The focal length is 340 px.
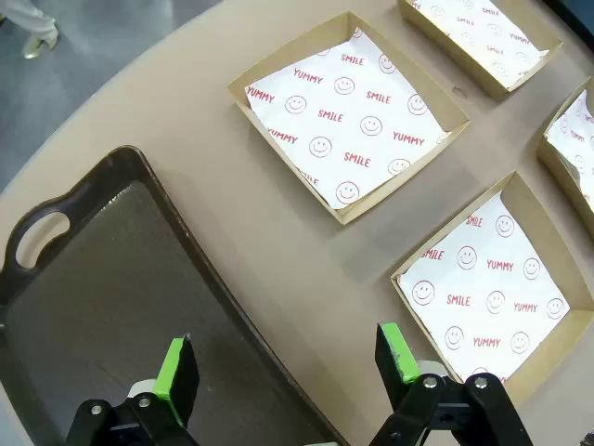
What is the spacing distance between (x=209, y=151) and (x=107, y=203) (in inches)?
4.09

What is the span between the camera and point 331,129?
0.856ft

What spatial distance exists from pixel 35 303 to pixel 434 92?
1.349 feet

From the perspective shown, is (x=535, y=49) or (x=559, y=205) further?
(x=535, y=49)

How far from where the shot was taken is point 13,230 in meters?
0.240

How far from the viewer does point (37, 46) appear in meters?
1.125

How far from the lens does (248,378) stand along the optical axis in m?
0.230

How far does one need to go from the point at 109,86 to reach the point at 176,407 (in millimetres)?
328

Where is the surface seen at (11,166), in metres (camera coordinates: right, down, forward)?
(-1.152, -0.260, 1.028)

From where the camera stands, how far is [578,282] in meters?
0.200

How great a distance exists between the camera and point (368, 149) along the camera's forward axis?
255mm

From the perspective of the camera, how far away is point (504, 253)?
23.4 cm

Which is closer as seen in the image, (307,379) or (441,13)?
(307,379)

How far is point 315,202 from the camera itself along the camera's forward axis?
0.833ft

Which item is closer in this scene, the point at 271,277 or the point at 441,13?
the point at 271,277

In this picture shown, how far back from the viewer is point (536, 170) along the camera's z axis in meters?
0.242

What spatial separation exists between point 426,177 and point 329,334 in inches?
5.60

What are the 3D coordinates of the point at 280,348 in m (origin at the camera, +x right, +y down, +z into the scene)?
(-0.008, 0.088, 0.239)

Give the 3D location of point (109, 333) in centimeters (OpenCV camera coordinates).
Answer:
(-15.3, 8.7, 24.5)

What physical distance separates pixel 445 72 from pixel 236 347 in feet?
0.972

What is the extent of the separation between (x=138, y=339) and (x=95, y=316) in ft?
0.160
